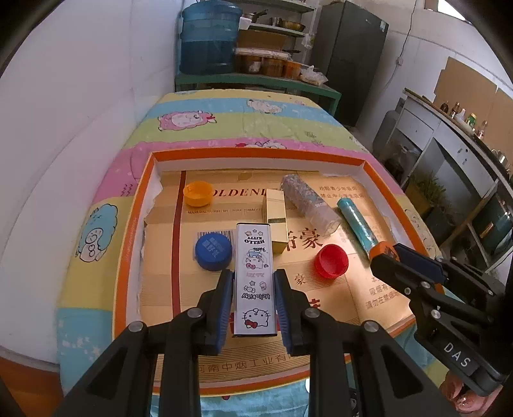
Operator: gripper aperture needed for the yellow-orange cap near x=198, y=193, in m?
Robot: My estimate is 0.030 m.
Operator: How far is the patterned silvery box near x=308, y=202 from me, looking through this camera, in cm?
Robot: I'd say 19.1 cm.
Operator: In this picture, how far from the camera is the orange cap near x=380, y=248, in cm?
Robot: 13.2 cm.
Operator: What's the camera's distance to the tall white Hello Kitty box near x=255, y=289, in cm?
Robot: I'd say 11.5 cm.
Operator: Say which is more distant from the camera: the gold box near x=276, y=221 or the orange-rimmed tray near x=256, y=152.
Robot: The orange-rimmed tray is the more distant one.
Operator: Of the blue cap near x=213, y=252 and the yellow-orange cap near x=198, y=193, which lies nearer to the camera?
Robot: I'd say the blue cap.
